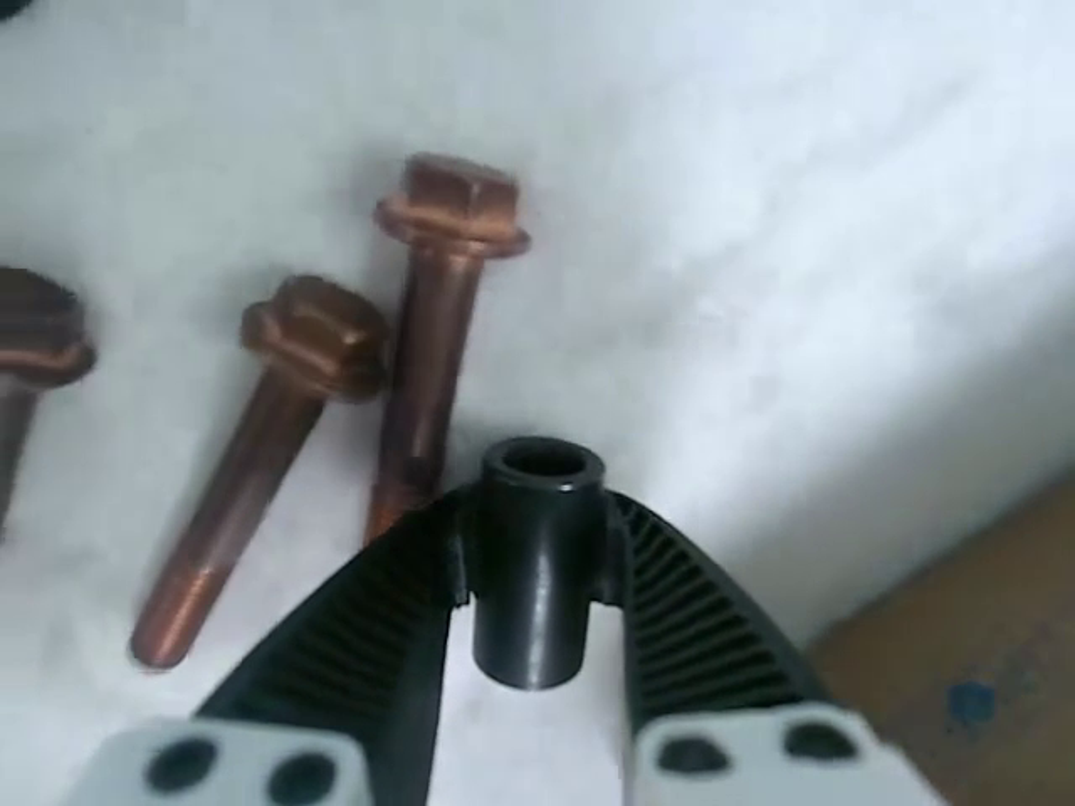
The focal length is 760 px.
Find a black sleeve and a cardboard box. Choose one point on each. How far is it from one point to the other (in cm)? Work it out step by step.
Black sleeve: pixel (538, 580), depth ≈ 11.3 cm
Cardboard box: pixel (975, 670), depth ≈ 11.3 cm
Difference in the image plane ≈ 6.6 cm
Depth difference = 11.3 − 11.3 = 0.0 cm
Distance = √(difference in the image plane² + depth difference²) = √(6.6² + 0.0²) = 6.6 cm
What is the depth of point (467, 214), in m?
0.096
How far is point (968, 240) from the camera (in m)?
0.114
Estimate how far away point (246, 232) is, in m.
0.109
